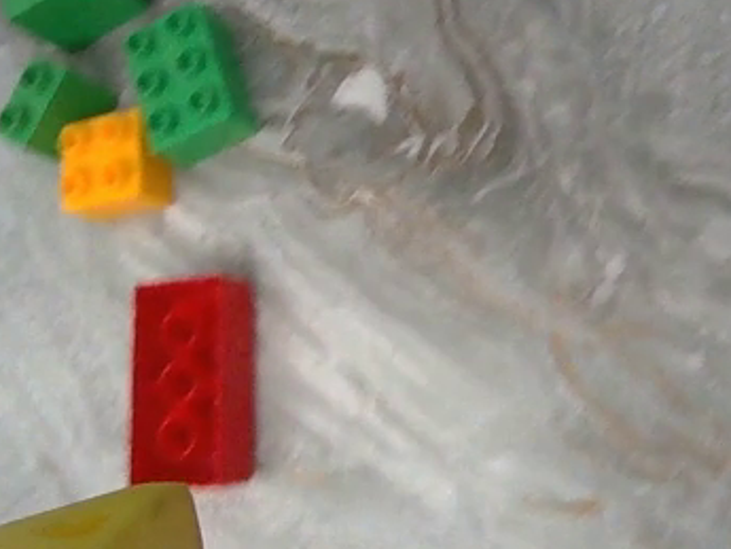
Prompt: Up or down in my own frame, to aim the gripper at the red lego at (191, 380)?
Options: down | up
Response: down

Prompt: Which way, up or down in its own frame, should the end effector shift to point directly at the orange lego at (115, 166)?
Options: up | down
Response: down

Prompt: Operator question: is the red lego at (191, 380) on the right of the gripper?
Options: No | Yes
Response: No

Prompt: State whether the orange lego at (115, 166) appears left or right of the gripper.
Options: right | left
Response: left

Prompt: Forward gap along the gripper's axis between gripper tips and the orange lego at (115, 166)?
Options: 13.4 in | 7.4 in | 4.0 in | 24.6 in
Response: 7.4 in

